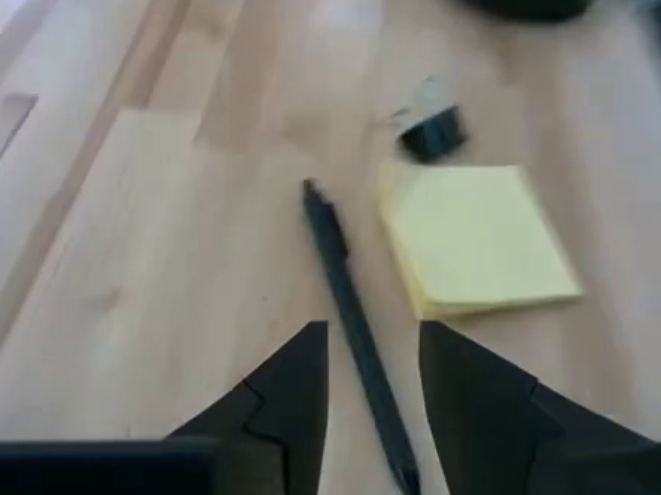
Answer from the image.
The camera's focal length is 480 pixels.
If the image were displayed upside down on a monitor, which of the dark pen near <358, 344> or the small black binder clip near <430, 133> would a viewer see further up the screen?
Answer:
the dark pen
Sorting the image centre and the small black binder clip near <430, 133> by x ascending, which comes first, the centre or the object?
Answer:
the centre
